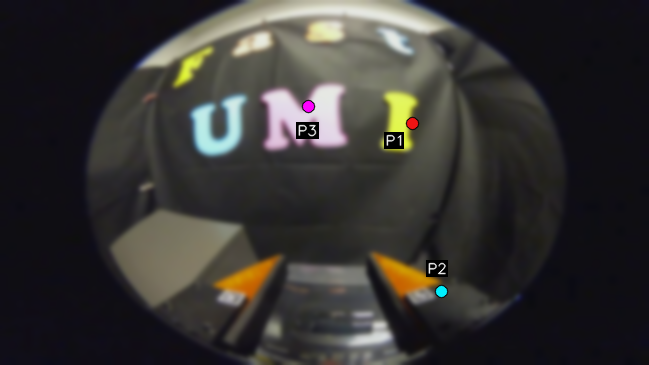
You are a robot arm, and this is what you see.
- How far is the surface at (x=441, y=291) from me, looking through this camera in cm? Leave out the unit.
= 5.8
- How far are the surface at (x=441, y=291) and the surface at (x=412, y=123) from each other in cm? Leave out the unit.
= 76.3
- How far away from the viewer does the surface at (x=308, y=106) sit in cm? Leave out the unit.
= 59.9
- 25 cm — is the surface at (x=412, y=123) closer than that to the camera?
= nope
